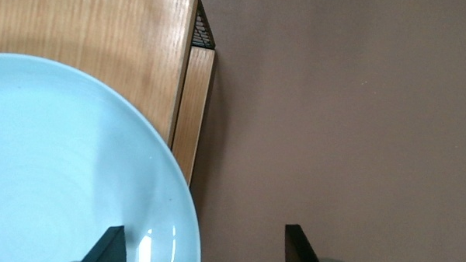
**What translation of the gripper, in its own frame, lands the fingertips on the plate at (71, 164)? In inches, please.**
left 2.7 inches, then up 1.5 inches, then back 0.1 inches

